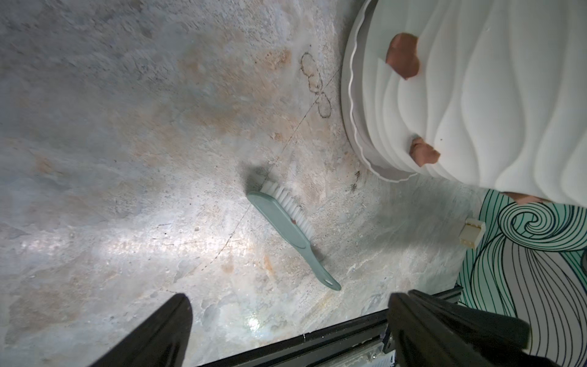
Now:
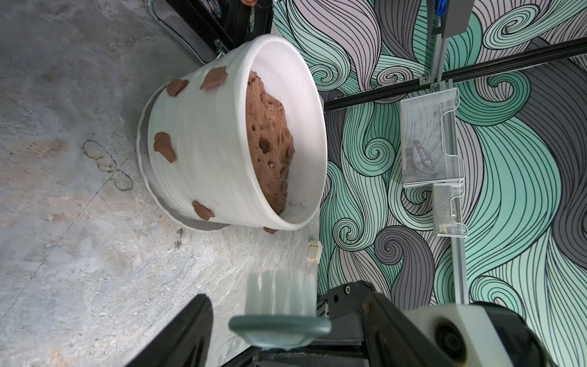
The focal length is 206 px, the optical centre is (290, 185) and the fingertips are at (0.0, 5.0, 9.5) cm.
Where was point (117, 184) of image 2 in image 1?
[320, 109]
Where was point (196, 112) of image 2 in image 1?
out of view
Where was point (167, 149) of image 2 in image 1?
[405, 58]
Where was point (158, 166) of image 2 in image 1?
[376, 86]
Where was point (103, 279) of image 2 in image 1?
[299, 205]
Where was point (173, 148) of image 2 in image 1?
[418, 56]
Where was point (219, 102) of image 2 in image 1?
out of view
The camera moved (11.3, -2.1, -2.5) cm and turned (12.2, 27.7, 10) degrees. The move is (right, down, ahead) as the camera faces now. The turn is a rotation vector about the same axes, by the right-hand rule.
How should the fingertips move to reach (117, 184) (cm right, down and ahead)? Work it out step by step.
Match in image 1: (320, 109)
Lens distortion: small
With the camera's turn undone = (320, 109) rotated by (-12.2, -27.7, -10) degrees = (208, 158)
Disparity in x = 208 - 117 = 91 px
Pixels from centre = 208 - 290 = -82 px
Depth = (focal length × move right - pixels from centre × move ahead) / disparity = (206 × 11.3 - (-82) × (-2.5)) / 91 = (2327.8 - 205) / 91 = 2122.8 / 91 = 23.3 cm
Right of the camera = (x - centre x) × depth / focal length = (117 - 290) × 23.3 / 206 = -19.6 cm
Down from the camera = (y - centre y) × depth / focal length = (184 - 185) × 23.3 / 206 = -0.1 cm
Offset = (right, down, depth) - fingertips = (-19.6, -0.1, 23.3) - (0.0, 5.0, 9.5) = (-19.6, -5.1, 13.8) cm
Would the fingertips close on that exact spot? no
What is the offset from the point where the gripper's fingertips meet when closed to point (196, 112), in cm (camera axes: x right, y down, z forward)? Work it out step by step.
Match in image 1: out of view, so can't triangulate
Depth ≈ 18.5 cm
Right of the camera ≈ -8.5 cm
Down from the camera ≈ -6.2 cm
Offset = (right, down, depth) - fingertips = (-8.5, -6.2, 18.5) - (0.0, 5.0, 9.5) = (-8.5, -11.2, 9.0) cm
Would the fingertips close on that exact spot? no
